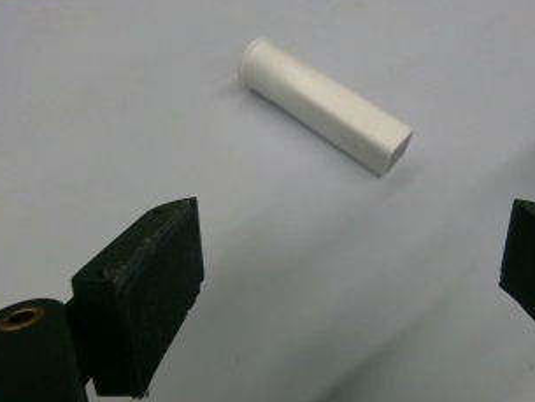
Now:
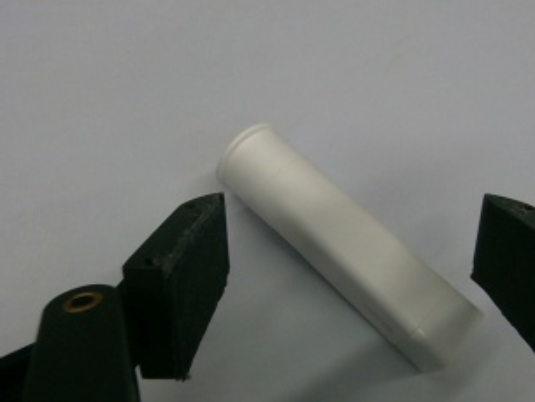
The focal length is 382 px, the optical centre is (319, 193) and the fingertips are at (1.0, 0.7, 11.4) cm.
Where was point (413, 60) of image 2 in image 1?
[371, 2]
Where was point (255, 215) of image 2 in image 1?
[265, 103]
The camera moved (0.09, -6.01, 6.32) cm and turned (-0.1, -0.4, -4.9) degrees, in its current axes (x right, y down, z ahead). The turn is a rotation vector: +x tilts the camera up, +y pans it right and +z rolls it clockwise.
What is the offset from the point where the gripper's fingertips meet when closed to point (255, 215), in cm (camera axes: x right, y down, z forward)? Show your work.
Same point in image 1: (265, 103)
Lens distortion: small
Corrected for the turn = (265, 103) rotated by (0.1, 0.4, 4.9) degrees = (276, 98)
Shift in y = 98 - 215 = -117 px
Pixels from centre = 98 - 193 = -95 px
Depth = (focal length × move down - pixels from centre × move ahead) / shift = (382 × (-6.01) - (-95) × 6.32) / (-117) = (-2295.82 - (-600.4)) / (-117) = -1695.42 / (-117) = 14.5 cm
Right of the camera = (x - centre x) × depth / focal length = (255 - 319) × 14.5 / 382 = -2.4 cm
Down from the camera = (y - centre y) × depth / focal length = (215 - 193) × 14.5 / 382 = 0.8 cm
From the fingertips = (right, down, depth) - fingertips = (-2.4, 0.8, 14.5) - (1.0, 0.7, 11.4) = (-3.4, 0.1, 3.1) cm
Between the fingers? no
